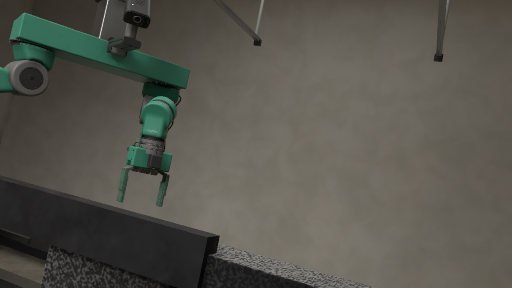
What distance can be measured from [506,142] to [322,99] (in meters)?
2.029

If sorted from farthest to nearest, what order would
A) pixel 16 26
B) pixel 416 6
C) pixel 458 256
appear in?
pixel 416 6, pixel 458 256, pixel 16 26

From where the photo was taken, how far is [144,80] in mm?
1694

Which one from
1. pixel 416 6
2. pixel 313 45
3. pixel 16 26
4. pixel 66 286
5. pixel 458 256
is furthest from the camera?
pixel 313 45

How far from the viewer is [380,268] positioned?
488.5 cm

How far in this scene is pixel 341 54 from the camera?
5358 mm

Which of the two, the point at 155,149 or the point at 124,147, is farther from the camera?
the point at 124,147

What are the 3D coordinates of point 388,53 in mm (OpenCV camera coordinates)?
(1547, -1057, 5154)

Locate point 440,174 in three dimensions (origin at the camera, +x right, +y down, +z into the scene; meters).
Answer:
(2.001, 0.331, 4.786)

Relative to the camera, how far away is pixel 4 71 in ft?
4.457

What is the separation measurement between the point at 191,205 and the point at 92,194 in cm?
165.4

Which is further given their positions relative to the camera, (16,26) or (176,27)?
(176,27)

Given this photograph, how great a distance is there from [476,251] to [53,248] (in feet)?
15.910

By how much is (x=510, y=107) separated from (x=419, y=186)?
4.057ft

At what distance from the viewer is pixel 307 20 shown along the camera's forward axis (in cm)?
557.4

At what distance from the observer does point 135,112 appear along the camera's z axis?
6355mm

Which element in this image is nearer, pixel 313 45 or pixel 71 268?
pixel 71 268

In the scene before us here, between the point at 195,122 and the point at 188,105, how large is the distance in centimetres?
27.0

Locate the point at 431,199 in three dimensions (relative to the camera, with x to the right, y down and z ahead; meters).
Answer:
(1.903, 0.602, 4.787)

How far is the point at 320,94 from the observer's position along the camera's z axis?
538.9cm

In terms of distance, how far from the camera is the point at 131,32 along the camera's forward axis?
141.8cm

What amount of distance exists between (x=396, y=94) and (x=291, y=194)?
5.565 feet

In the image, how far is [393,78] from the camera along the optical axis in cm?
509.7
